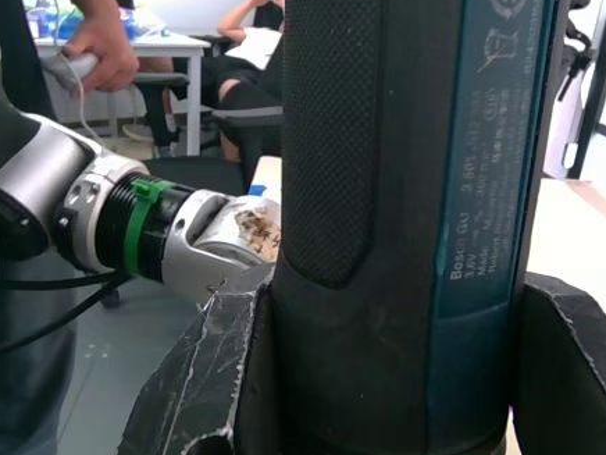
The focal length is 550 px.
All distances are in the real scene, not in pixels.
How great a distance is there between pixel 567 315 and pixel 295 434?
43 mm

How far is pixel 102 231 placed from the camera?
11.49 inches

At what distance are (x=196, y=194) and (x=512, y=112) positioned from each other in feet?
0.81

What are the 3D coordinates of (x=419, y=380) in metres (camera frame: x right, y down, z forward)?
(0.015, 0.020, 0.070)

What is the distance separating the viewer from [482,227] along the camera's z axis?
65 millimetres

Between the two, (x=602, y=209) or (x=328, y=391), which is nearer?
(x=328, y=391)

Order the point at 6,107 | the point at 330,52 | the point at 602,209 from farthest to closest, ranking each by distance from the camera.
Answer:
the point at 602,209
the point at 6,107
the point at 330,52

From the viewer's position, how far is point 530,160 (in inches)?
2.56

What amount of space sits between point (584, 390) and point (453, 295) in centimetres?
1.8

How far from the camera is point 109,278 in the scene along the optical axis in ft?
1.05

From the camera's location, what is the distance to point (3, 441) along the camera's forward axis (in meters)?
0.84

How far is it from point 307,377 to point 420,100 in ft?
0.14

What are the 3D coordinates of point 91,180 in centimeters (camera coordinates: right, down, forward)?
(-10.9, -2.4, 29.5)

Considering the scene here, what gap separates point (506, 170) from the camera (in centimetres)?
6.4

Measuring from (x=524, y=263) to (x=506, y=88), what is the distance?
25mm

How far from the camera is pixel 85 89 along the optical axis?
2.370 feet

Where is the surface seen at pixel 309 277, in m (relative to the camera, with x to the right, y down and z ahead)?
(0.001, 0.007, 0.073)

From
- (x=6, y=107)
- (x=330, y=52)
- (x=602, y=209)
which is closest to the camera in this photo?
(x=330, y=52)

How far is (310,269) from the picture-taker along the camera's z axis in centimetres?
7.2

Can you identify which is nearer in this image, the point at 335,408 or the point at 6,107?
the point at 335,408

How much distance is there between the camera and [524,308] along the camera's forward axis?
76 mm

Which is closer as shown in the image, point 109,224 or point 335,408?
point 335,408

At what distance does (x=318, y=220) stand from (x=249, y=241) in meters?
0.21
